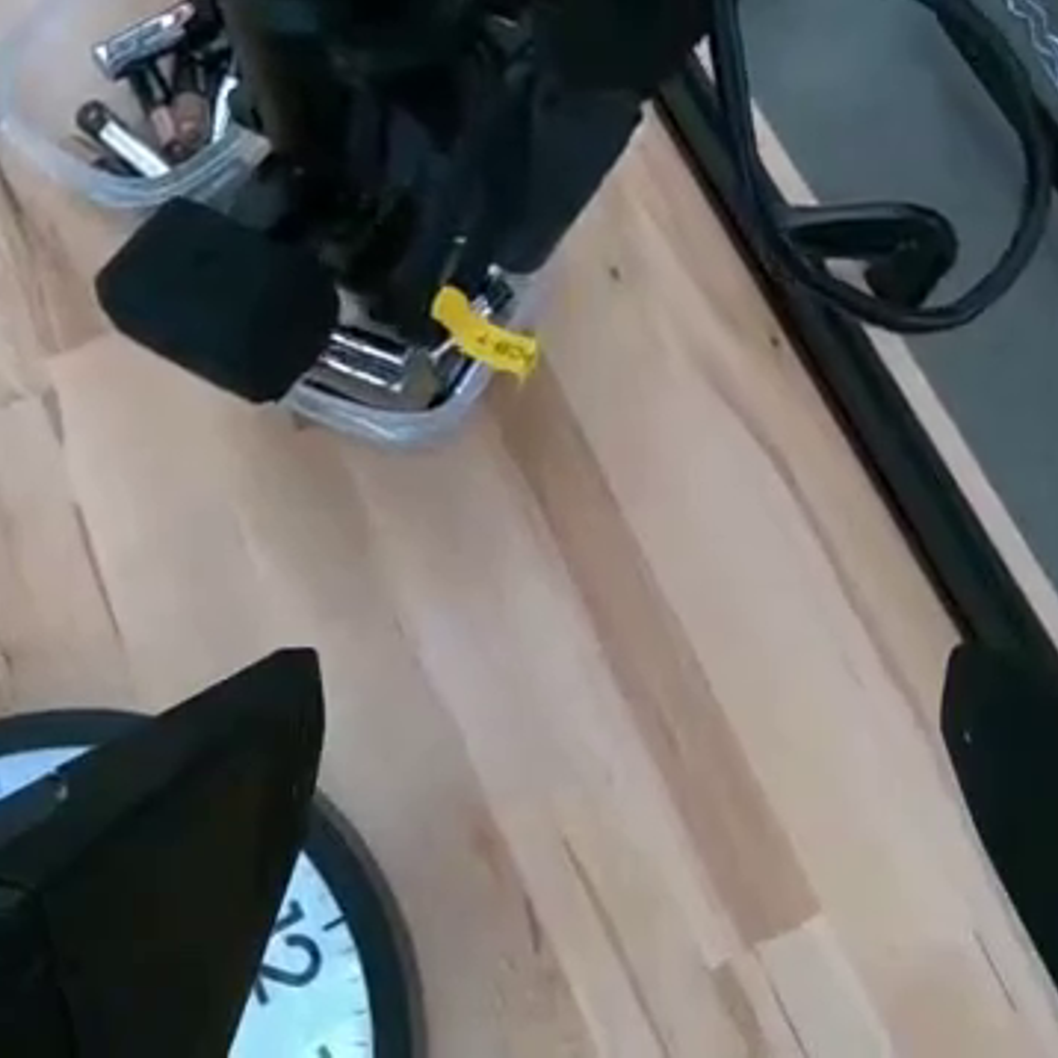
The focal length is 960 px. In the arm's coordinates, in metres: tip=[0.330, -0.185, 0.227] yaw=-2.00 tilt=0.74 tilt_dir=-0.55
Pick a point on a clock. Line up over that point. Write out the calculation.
Clock: at (332, 1009)
Spot straight below the gripper: (508, 831)
Gap right in the picture ≈ -0.050 m
Gap up in the picture ≈ -0.049 m
Picture right, in the arm's axes = (cos(yaw), sin(yaw)) = (cos(-2.00), sin(-2.00)) = (-0.416, -0.909)
Picture up, in the arm's axes = (-sin(yaw), cos(yaw)) = (0.909, -0.416)
Move = gap right × picture right + gap up × picture up = -0.050 × (-0.416, -0.909) + (-0.049) × (0.909, -0.416) = (-0.024, 0.066) m
New position = tip + move = (0.330, -0.185) + (-0.024, 0.066) = (0.306, -0.119) m
Length of the move = √((-0.024)² + 0.066²) = 0.070 m
Lined up before moving (within 0.02 m)? 0.070 ≥ 0.02, so no
